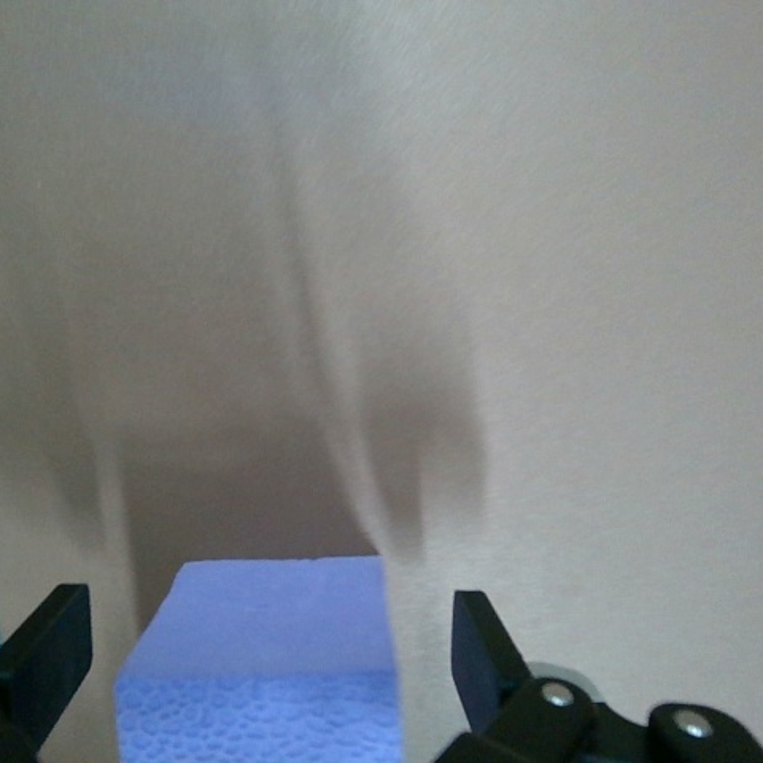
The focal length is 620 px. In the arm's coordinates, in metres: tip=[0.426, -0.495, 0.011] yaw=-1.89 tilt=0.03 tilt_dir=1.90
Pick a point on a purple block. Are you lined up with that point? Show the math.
Purple block: at (263, 660)
Where the gripper would land: (273, 621)
Gap right in the picture ≈ 0.003 m
Gap up in the picture ≈ 0.011 m (measured in the arm's xy plane; from this camera angle, the point appears below the landing spot)
Picture right, in the arm's axes = (cos(yaw), sin(yaw)) = (cos(-1.89), sin(-1.89)) = (-0.314, -0.949)
Picture up, in the arm's axes = (-sin(yaw), cos(yaw)) = (0.949, -0.314)
Move = gap right × picture right + gap up × picture up = 0.003 × (-0.314, -0.949) + 0.011 × (0.949, -0.314) = (0.009, -0.006) m
Target = tip + move = (0.426, -0.495) + (0.009, -0.006) = (0.435, -0.501) m
Length of the move = √(0.009² + (-0.006)²) = 0.011 m
Lined up (within 0.02 m)? 0.011 < 0.02, so yes
